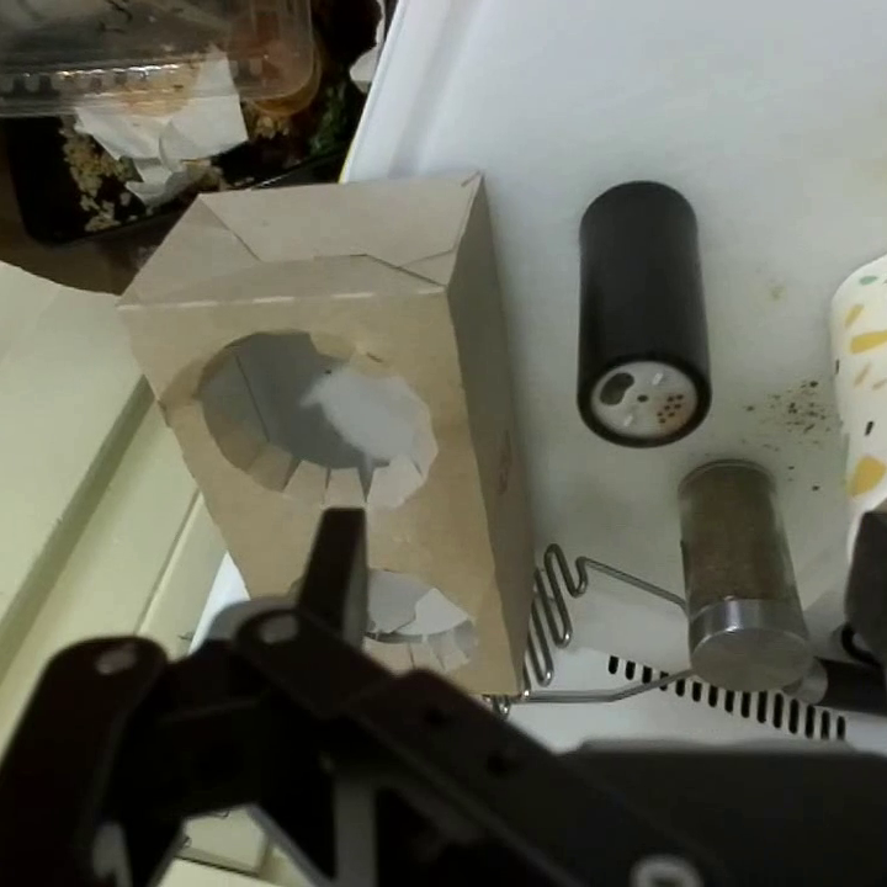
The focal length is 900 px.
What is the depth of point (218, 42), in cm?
53.6
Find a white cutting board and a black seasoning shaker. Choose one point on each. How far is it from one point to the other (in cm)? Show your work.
White cutting board: pixel (858, 125), depth ≈ 28.7 cm
Black seasoning shaker: pixel (644, 392), depth ≈ 25.8 cm
Offset across the image ≈ 11.4 cm
Depth offset = 28.7 - 25.8 = 2.9 cm
Total distance = sqrt(offset across the image^2 + depth offset^2) = sqrt(11.4^2 + 2.9^2) = 11.8 cm
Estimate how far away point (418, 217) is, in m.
0.302
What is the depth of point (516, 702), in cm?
49.1
